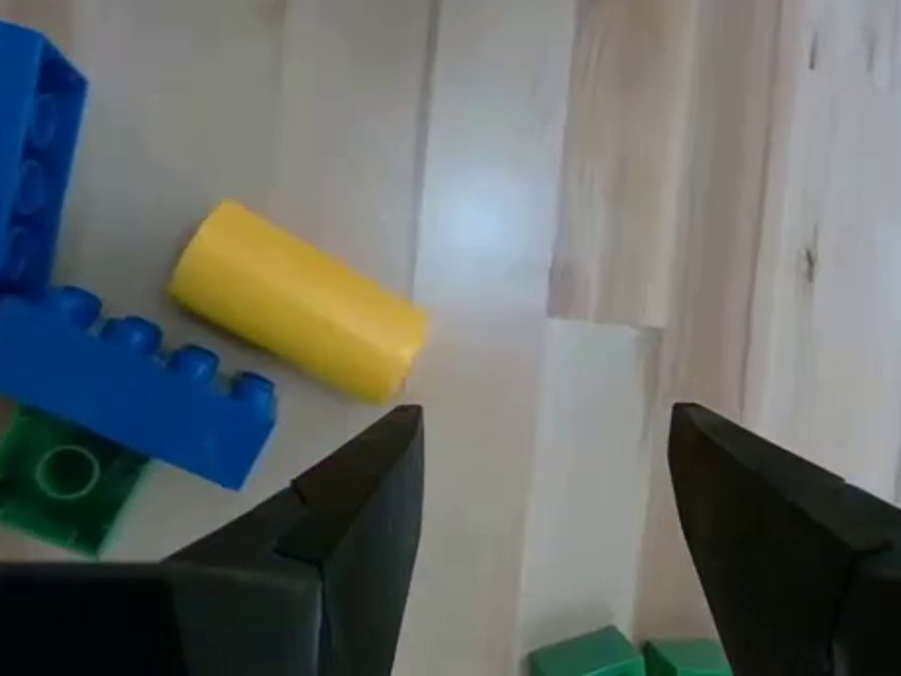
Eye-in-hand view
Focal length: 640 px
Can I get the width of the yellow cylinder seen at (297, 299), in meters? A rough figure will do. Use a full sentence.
Measured across, the yellow cylinder seen at (297, 299) comes to 0.03 m.
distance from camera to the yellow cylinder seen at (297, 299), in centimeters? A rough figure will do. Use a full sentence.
From the viewpoint of this photo, the yellow cylinder seen at (297, 299) is 16 cm away.
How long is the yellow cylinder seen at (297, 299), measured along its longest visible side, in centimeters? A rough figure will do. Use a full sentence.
The longest side of the yellow cylinder seen at (297, 299) is approximately 6 cm.
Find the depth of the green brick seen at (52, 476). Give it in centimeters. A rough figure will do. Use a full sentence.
The green brick seen at (52, 476) lies at roughly 15 cm from the camera.
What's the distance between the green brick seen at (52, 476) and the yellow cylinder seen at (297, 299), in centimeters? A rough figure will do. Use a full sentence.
A straight line from the green brick seen at (52, 476) to the yellow cylinder seen at (297, 299) would be 7 cm long.
